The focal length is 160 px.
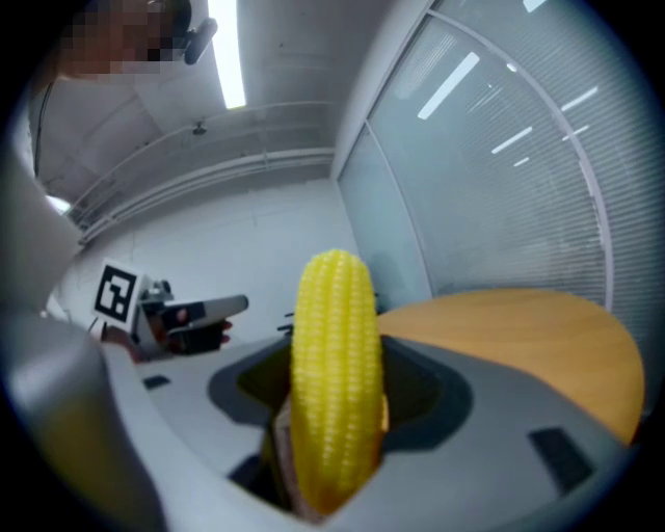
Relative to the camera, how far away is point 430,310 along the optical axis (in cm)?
69.9

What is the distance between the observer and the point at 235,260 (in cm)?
198.2

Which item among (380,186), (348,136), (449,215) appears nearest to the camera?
(449,215)

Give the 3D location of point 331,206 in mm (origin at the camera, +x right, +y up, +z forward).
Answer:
(-53, 876, 2340)

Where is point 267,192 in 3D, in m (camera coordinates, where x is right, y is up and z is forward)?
(-1.044, 1.080, 2.185)

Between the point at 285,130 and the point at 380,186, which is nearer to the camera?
the point at 380,186

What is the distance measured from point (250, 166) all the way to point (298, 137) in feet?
3.399

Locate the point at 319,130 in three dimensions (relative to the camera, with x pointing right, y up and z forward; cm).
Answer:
(-26.2, 218.6, 212.4)

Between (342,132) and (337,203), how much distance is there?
101.4 centimetres

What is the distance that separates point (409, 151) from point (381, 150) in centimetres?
33.5

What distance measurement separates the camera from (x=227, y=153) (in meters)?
1.921

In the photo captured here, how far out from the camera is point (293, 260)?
2.139 m

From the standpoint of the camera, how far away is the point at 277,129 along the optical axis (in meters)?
1.788

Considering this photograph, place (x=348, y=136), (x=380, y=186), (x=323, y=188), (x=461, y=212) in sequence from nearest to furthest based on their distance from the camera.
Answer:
1. (x=461, y=212)
2. (x=380, y=186)
3. (x=348, y=136)
4. (x=323, y=188)

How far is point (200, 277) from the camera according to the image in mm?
1840

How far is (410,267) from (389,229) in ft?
1.371

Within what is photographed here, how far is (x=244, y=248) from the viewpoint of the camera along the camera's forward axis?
2.025 m

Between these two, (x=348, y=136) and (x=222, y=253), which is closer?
(x=348, y=136)

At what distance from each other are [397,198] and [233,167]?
204.8cm

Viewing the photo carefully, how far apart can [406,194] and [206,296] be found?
8.836ft

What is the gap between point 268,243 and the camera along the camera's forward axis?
2100mm

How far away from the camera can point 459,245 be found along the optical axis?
79.1cm
